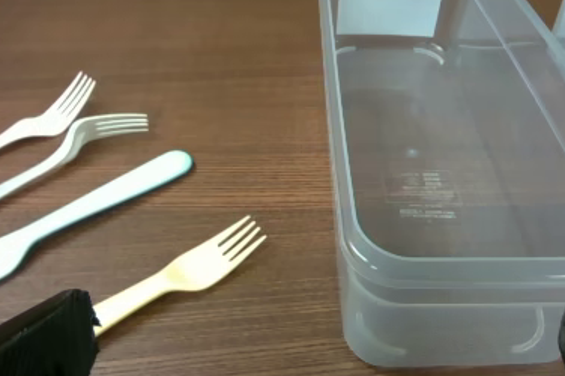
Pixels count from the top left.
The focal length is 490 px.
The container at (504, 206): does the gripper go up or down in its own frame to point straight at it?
To aim directly at the container at (504, 206), the end effector must shift, in its own frame, down.
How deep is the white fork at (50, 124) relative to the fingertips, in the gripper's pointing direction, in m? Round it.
Something like 0.24 m.
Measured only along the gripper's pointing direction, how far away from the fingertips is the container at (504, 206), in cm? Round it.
Approximately 19 cm.
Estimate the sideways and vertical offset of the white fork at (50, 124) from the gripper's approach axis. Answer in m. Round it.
Move the gripper 0.20 m to the left and 0.07 m down.
